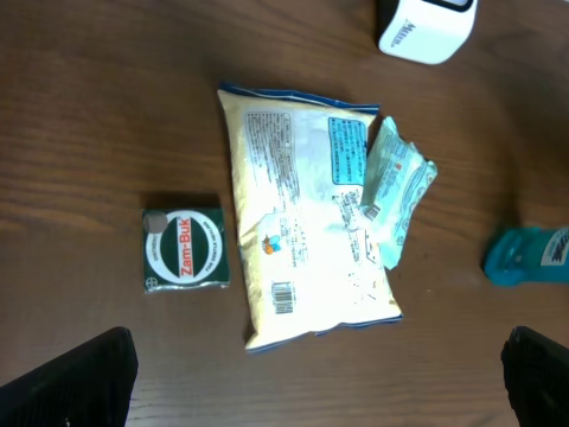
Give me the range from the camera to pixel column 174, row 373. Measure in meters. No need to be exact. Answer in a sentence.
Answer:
The distance from the camera to pixel column 174, row 373 is 0.31 m.
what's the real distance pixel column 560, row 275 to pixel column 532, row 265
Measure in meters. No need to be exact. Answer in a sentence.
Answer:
A straight line from pixel column 560, row 275 to pixel column 532, row 265 would be 0.03 m long.
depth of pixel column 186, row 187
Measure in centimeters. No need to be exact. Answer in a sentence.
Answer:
In this image, the depth of pixel column 186, row 187 is roughly 33 cm.
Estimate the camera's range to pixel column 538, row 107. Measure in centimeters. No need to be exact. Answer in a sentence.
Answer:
Pixel column 538, row 107 has a depth from the camera of 47 cm.
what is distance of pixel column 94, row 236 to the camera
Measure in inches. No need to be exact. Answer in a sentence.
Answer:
Seen from the camera, pixel column 94, row 236 lies at a depth of 12 in.
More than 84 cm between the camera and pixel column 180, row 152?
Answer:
no
